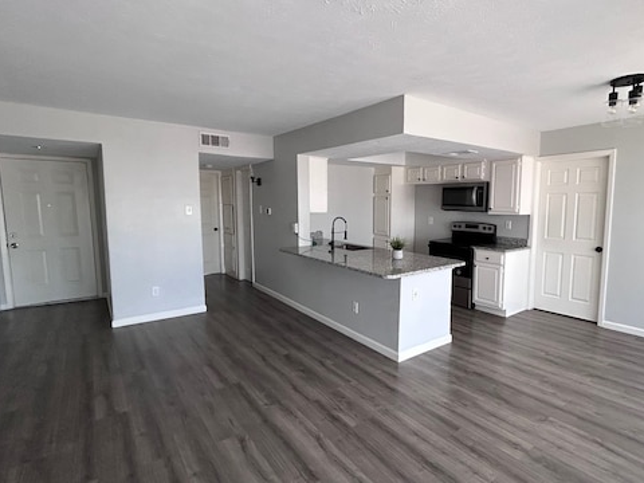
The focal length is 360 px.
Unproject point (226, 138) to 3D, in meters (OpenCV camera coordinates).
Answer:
(-1.27, -1.39, 5.10)

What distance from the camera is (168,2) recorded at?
181cm

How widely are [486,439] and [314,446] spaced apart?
1.10 metres

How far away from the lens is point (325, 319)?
14.6 ft

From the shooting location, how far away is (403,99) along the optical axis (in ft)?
10.4

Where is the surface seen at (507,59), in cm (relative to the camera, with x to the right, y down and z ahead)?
(123, -120, 228)

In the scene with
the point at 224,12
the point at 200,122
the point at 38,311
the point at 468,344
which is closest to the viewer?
the point at 224,12

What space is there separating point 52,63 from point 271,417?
9.46ft

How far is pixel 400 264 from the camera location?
350cm

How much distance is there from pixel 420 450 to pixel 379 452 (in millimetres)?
258

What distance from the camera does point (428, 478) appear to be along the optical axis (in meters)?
1.95

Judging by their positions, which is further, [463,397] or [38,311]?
[38,311]

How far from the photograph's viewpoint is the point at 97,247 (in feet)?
19.5

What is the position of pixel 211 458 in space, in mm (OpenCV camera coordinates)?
(-643, 1283, 2235)

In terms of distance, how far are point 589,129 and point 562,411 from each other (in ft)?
11.1

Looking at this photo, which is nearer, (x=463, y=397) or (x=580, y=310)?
(x=463, y=397)

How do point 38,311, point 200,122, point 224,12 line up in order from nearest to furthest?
point 224,12
point 200,122
point 38,311

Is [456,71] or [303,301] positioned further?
[303,301]

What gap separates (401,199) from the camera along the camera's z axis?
20.8ft

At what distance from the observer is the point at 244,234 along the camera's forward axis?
6851 mm

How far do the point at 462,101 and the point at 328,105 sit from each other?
1.28 m

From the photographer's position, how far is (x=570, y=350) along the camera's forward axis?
349cm

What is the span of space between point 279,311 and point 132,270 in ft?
6.06
